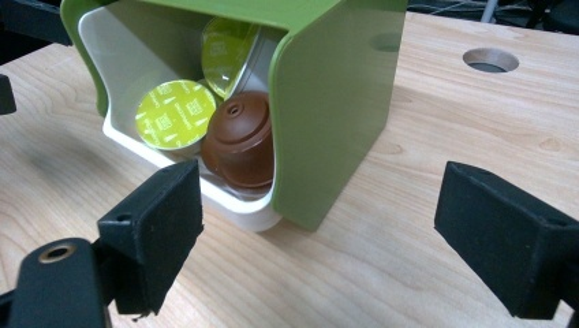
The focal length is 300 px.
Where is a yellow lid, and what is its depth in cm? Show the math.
Position in the image: (175, 111)
Edge pixels: (160, 148), (188, 81)
Span in pixels = sqrt((188 - 160)^2 + (148 - 81)^2) = 73 px
Physical span ≈ 4.9 cm
Depth = focal length * physical span / span in pixels = 300 * 4.9 / 73 = 20.1 cm
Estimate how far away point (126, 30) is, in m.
0.173
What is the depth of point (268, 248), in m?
0.185
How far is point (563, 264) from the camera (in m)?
0.061
